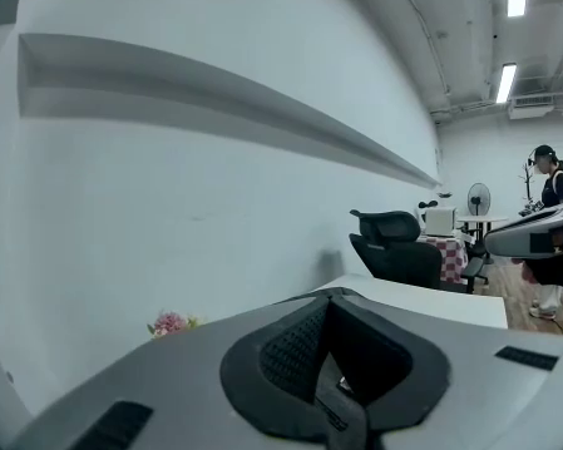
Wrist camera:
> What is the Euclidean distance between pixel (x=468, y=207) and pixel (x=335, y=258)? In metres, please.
4.108 m
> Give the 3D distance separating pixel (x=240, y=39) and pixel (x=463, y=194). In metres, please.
4.765 m
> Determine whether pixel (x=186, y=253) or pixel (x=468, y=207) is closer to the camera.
pixel (x=186, y=253)
